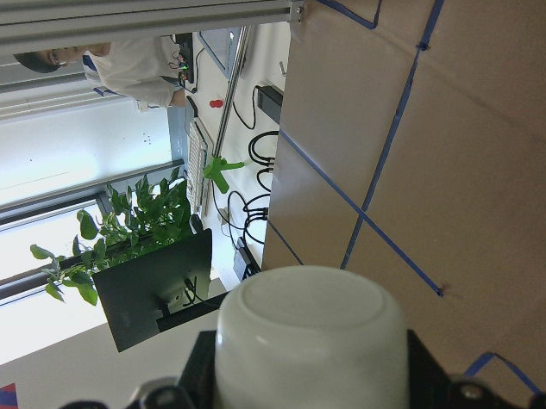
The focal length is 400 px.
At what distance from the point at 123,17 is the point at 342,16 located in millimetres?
267

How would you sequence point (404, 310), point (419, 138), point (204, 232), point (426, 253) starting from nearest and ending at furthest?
point (419, 138) → point (426, 253) → point (404, 310) → point (204, 232)

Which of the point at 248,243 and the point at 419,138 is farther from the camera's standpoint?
the point at 248,243

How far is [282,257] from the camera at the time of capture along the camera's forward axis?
2.962ft

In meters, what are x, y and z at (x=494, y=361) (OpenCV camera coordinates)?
(0.261, 0.185, 0.469)

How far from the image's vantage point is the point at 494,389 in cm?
48.3

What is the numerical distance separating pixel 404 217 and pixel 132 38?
0.40m

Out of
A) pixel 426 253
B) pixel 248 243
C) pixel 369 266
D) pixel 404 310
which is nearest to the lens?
pixel 426 253

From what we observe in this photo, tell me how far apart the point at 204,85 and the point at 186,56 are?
122 millimetres

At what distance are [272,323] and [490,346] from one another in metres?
0.46

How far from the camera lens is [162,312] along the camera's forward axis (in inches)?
48.57

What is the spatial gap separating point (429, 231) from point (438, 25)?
23.6 cm

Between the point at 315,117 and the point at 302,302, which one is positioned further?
the point at 315,117

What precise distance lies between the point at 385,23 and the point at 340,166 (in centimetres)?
21.8

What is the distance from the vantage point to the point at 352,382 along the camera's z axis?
103 millimetres

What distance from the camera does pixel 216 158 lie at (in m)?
1.02

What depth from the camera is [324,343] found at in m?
0.10

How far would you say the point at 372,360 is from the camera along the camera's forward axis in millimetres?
106

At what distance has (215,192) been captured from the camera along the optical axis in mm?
1384

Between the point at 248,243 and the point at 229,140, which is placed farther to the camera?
the point at 248,243

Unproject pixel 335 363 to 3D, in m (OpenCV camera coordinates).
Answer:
(0.016, 0.041, 0.102)

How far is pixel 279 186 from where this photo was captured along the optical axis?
80.9 centimetres

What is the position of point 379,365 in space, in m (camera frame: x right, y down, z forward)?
(0.029, 0.043, 0.107)
